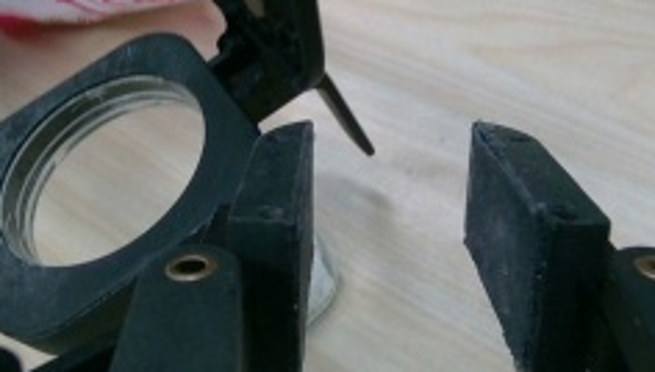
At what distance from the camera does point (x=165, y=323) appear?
62 mm.
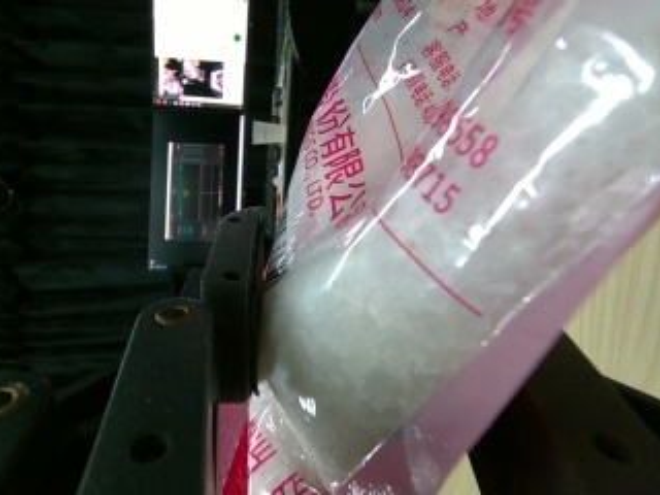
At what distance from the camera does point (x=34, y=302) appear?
2047 mm.
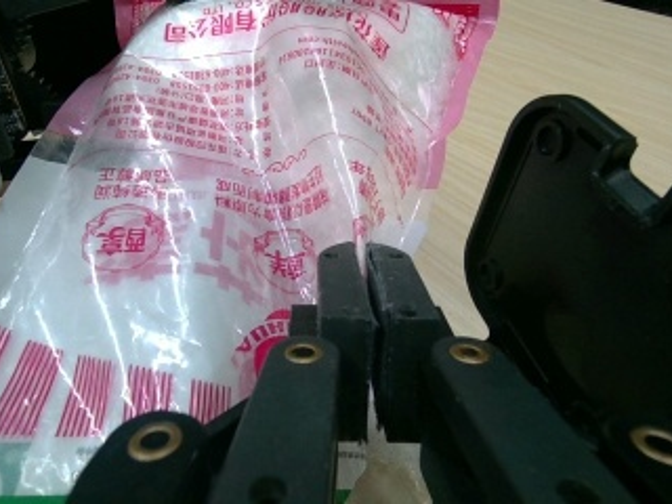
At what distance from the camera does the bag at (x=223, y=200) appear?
129 mm.
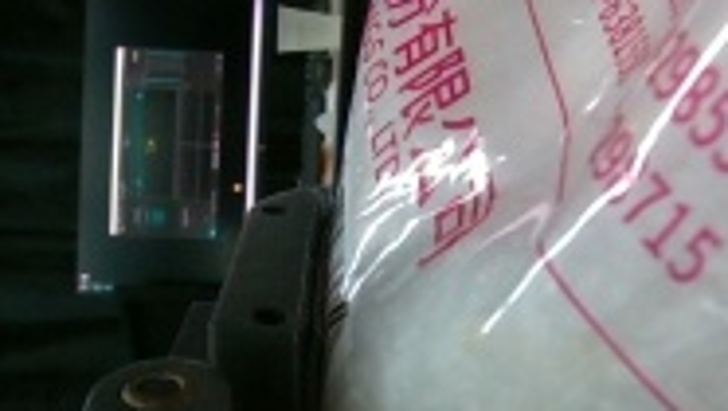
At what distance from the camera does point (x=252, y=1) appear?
1729 mm.
